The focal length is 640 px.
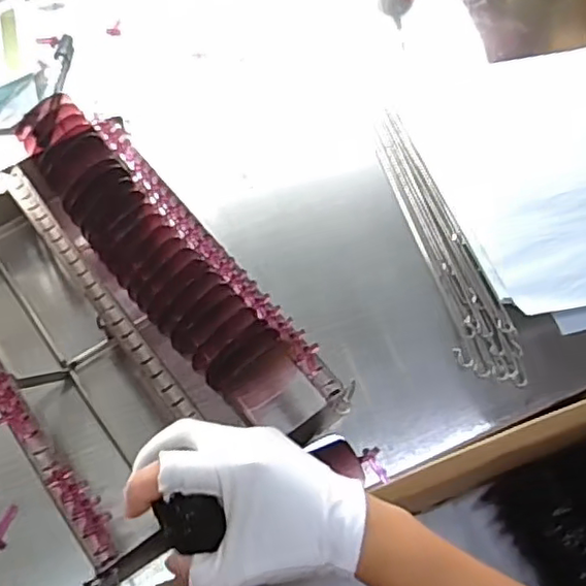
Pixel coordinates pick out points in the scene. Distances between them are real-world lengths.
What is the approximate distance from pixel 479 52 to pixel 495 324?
46.5 centimetres

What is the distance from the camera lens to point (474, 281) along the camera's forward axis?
21.42 inches

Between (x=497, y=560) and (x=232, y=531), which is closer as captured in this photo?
(x=232, y=531)

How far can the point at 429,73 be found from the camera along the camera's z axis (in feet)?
2.731

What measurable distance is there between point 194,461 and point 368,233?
299 mm

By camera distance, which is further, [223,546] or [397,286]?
[397,286]

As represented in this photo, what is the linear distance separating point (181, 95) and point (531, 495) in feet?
1.653

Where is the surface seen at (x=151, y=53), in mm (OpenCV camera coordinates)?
(-149, -251, 678)

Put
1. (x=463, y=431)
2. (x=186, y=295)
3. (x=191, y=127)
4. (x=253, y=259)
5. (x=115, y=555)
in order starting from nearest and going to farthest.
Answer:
1. (x=115, y=555)
2. (x=186, y=295)
3. (x=463, y=431)
4. (x=253, y=259)
5. (x=191, y=127)

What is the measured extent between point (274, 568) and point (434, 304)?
0.276m

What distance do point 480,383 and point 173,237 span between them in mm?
260

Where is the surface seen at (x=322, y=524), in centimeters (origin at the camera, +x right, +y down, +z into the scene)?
(1.5, 12.3, 33.6)

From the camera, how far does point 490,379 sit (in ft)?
1.657

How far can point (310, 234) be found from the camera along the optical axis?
557mm

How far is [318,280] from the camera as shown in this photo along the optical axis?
528 mm

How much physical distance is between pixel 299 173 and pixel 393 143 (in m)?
0.097

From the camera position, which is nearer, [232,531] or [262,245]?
[232,531]

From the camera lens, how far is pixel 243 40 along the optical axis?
2.368 ft

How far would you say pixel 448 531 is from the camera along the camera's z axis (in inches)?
22.71

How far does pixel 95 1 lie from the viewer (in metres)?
0.695

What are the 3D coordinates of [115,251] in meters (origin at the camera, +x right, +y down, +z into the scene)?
(-0.123, -0.028, 0.438)

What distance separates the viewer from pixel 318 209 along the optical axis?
57.6 centimetres

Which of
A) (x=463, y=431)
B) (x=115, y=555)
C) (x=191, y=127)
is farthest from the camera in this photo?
(x=191, y=127)
